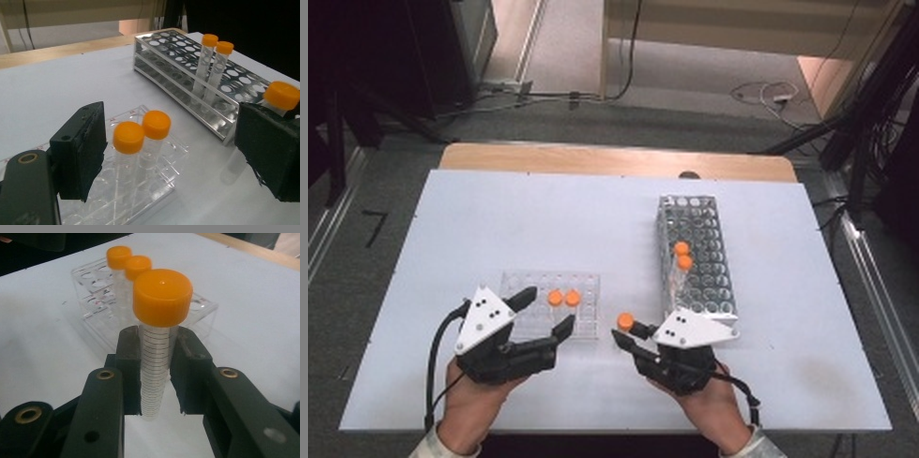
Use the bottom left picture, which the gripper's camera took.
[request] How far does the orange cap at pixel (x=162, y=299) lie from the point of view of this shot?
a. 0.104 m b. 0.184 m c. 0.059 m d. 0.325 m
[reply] c. 0.059 m
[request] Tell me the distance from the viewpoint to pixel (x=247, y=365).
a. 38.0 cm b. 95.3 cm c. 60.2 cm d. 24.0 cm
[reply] d. 24.0 cm
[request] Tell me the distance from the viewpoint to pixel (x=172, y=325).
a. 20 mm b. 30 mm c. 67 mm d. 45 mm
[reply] c. 67 mm
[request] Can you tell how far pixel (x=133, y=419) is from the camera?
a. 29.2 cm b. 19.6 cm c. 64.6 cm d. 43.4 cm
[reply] b. 19.6 cm
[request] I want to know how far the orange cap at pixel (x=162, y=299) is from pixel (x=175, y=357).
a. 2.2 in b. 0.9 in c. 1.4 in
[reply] c. 1.4 in
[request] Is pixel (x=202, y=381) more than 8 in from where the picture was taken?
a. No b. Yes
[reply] a. No
